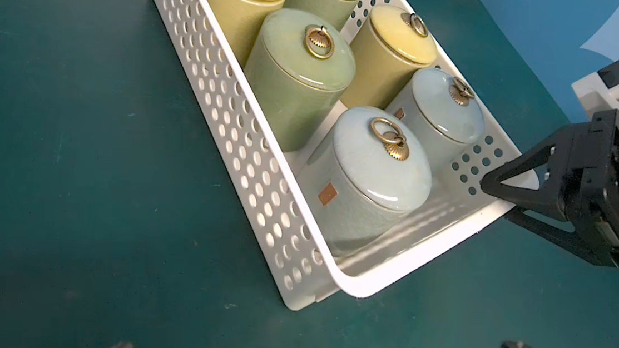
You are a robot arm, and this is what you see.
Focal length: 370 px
A card covers exactly one half of the image, left or right. Which half must it be if the pale blue tea canister is hidden?
A: right
B: left
=> A
If the gripper must move toward the pale blue tea canister, should it shift right or left in the camera image?
A: right
B: left
=> A
